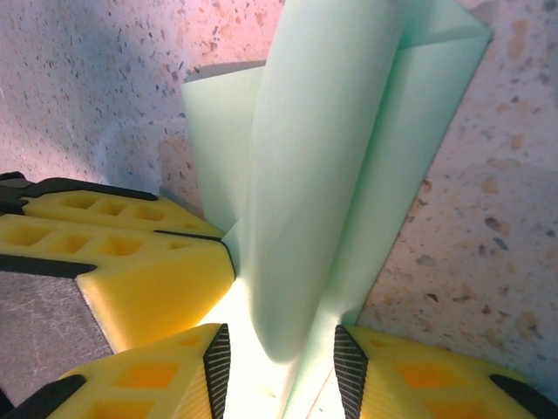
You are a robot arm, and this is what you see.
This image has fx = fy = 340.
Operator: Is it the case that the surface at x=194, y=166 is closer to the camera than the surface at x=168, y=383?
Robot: no
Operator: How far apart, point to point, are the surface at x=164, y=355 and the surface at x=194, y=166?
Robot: ~0.061 m
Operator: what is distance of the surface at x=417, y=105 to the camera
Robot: ~0.060 m
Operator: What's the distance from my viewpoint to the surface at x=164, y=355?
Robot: ~0.071 m
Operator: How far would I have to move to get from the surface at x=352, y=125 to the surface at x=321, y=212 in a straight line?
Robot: ~0.020 m
